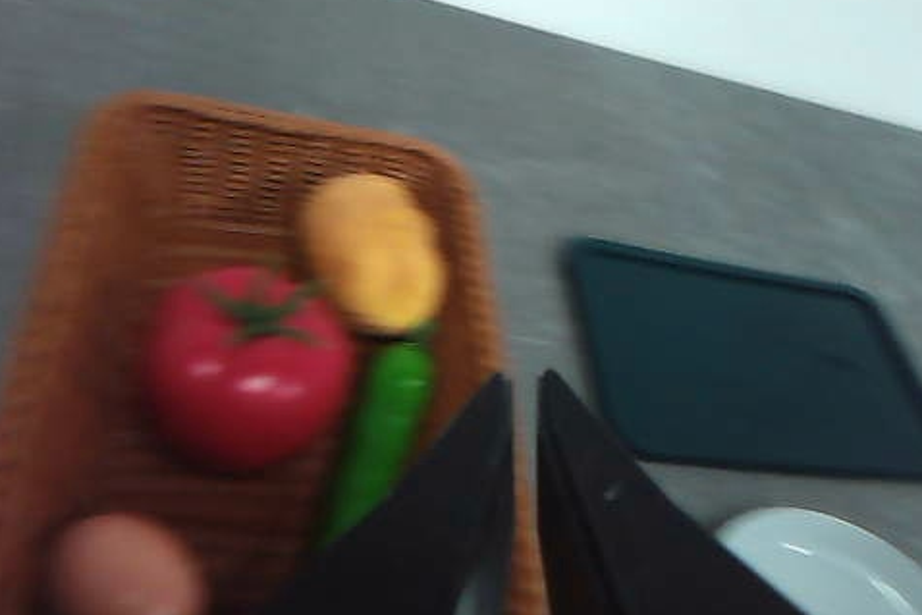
> Sideways distance, fingertips to the tomato? Report lengths in millimetres. Use signs: + is left.
109
> Sideways distance, fingertips to the orange-yellow fruit? Report lengths in millimetres. Use signs: + is left.
75
> Sideways distance, fingertips to the green vegetable? Report lengths in millimetres. Positive means left.
64
> Tell me whether the green vegetable is above or below the gripper axis in the wrist view, and how far. Report lengths in millimetres. Positive means down.
164
> From the tips of the fingers, how far forward along the approach axis is the tomato? Report lengths in millimetres.
189
> If I'm looking through this camera, how far away is the orange-yellow fruit? Report lengths in millimetres.
422
